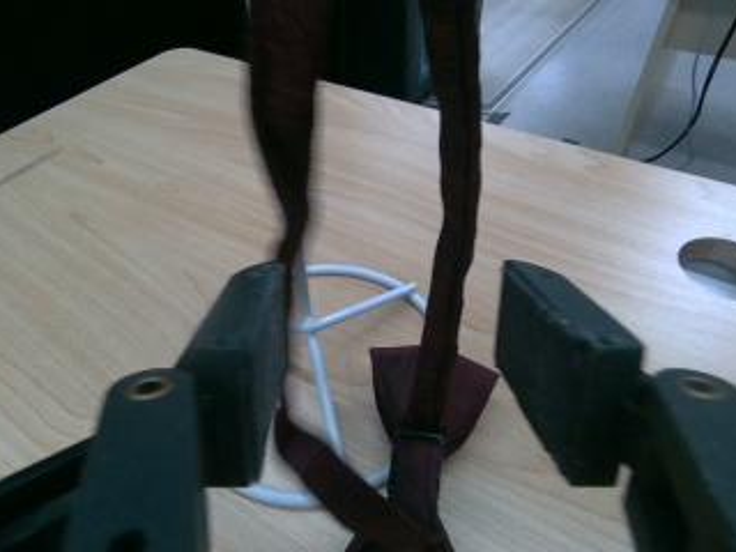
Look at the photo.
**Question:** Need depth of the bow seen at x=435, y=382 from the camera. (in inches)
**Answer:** About 6.3 in.

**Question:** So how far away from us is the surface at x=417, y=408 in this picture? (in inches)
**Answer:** About 6.7 in.

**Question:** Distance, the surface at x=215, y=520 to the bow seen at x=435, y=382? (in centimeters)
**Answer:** About 11.5 cm.

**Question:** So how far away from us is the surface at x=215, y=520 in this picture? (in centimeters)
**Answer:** About 20.2 cm.

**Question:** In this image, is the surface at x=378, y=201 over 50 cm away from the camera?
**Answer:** No.

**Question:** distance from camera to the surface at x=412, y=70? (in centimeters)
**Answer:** About 157.7 cm.

